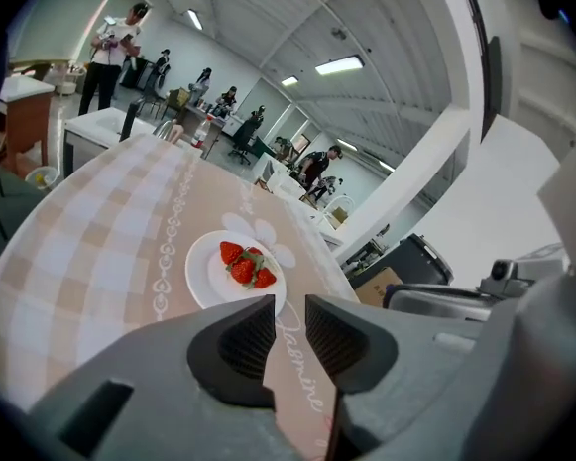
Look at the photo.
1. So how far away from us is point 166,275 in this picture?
Approx. 5.6 inches
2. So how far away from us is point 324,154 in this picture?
Approx. 94.9 inches
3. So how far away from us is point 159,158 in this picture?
Approx. 9.6 inches
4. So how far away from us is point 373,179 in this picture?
Approx. 161.2 inches
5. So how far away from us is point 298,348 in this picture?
Approx. 7.2 inches
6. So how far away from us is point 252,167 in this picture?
Approx. 154.4 inches
